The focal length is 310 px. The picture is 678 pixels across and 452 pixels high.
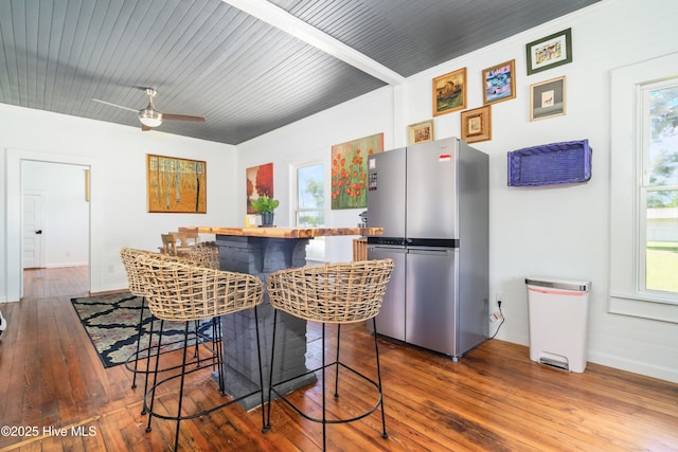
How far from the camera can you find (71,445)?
4.86ft

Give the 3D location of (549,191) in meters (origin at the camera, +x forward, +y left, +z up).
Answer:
(2.57, -1.74, 0.29)

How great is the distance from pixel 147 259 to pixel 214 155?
216 inches

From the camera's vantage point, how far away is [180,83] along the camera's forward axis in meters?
3.65

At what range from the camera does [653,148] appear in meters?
2.20

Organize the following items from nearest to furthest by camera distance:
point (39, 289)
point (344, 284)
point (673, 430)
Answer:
point (344, 284) < point (673, 430) < point (39, 289)

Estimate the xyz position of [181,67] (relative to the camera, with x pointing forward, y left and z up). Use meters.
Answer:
(3.28, 1.66, 1.68)

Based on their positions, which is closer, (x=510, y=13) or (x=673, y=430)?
(x=673, y=430)

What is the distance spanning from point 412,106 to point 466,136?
0.78 meters

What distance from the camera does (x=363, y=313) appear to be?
4.64ft

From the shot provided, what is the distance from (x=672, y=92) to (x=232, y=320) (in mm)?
3338

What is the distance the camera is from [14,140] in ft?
14.3

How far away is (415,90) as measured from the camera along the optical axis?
11.3 ft

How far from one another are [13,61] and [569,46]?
5214mm

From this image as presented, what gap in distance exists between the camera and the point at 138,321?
343 centimetres

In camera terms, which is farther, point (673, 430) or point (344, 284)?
point (673, 430)

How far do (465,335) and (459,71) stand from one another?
2483 mm

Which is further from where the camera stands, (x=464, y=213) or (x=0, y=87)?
(x=0, y=87)

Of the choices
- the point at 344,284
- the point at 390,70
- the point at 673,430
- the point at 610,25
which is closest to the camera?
the point at 344,284

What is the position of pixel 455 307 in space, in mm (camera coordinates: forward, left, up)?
(2385, -890, -626)

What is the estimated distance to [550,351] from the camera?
2311 mm

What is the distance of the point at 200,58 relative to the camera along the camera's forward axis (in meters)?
3.11

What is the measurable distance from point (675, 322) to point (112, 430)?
344cm
